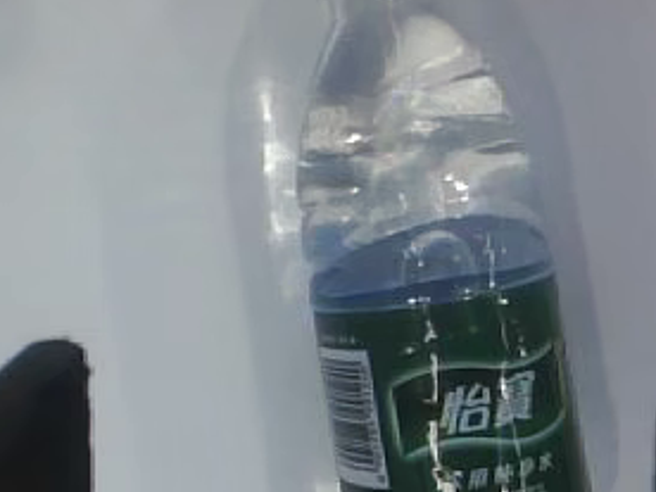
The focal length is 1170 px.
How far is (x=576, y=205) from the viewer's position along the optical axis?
12.54 inches

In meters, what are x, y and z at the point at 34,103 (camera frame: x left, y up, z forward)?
(0.078, 0.038, 0.311)

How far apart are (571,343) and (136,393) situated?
0.385 ft

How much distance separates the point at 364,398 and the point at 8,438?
0.175 m

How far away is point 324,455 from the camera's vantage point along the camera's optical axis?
0.321m

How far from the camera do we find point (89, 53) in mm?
310

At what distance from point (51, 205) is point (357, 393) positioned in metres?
0.101

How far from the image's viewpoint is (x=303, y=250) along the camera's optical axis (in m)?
0.317

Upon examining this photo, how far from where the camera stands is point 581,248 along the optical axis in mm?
320

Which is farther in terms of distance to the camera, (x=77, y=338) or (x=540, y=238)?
(x=77, y=338)

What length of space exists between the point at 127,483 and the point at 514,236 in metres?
0.125

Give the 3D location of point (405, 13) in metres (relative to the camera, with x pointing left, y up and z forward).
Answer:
(-0.019, 0.056, 0.278)

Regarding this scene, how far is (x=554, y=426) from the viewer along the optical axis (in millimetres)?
270

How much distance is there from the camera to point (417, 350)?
10.35 inches

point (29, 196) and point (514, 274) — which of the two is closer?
point (514, 274)

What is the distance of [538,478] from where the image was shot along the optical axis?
267mm

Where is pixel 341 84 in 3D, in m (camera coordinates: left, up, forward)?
(-0.003, 0.041, 0.296)

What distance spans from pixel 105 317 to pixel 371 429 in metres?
0.086

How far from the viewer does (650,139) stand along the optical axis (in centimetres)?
31.8

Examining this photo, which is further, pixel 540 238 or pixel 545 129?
pixel 545 129

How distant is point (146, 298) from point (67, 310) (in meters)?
0.021
